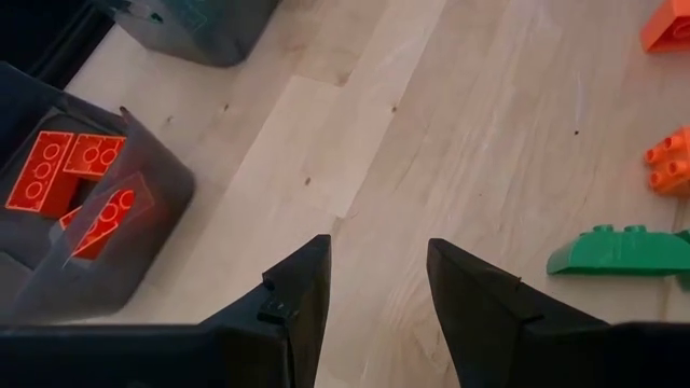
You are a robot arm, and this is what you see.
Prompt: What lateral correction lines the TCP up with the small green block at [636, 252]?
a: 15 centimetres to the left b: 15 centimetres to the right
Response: b

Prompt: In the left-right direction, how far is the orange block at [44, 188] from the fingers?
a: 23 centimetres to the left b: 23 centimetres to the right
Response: a

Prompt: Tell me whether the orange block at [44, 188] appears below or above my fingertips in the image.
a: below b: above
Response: b

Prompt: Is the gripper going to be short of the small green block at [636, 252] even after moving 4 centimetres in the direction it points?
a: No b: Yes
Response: b

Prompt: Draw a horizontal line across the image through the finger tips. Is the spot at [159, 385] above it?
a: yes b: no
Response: b

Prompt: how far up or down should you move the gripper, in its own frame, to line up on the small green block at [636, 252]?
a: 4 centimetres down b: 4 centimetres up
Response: a

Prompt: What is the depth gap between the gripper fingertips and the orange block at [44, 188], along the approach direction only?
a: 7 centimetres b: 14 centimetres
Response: b

